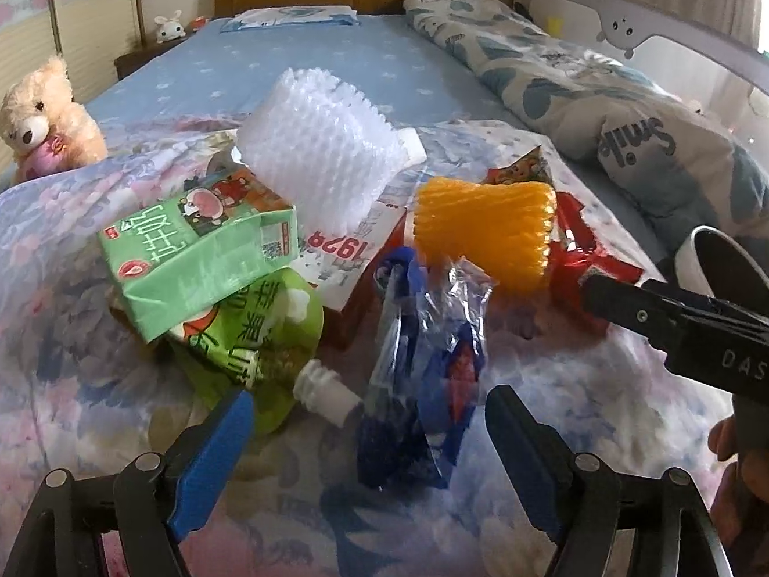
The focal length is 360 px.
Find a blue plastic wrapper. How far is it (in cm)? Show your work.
Location: (424, 389)
Edges: (375, 365), (479, 378)
Apparent size = √((479 − 375)² + (378 − 365)²) = 105 px
True size ≈ 3.9 cm
Depth = focal length × true size ÷ apparent size = 360 × 3.9 ÷ 105 = 13.4 cm
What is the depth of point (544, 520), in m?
0.063
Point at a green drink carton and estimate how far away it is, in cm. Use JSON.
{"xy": [185, 253], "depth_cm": 12.8}
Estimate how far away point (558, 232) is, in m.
0.175
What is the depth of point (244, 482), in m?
0.131
